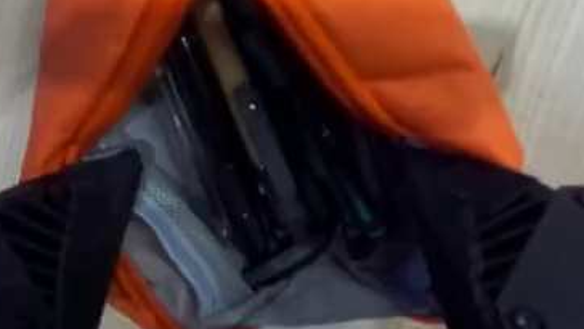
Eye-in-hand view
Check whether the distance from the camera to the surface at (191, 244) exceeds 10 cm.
yep

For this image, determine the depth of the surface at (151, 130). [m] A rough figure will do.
approx. 0.24 m

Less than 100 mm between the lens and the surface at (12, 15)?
nope

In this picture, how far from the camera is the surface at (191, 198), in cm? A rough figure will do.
approx. 24 cm

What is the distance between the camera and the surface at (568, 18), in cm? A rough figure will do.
approx. 23 cm

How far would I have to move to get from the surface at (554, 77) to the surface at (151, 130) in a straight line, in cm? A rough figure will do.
approx. 16 cm

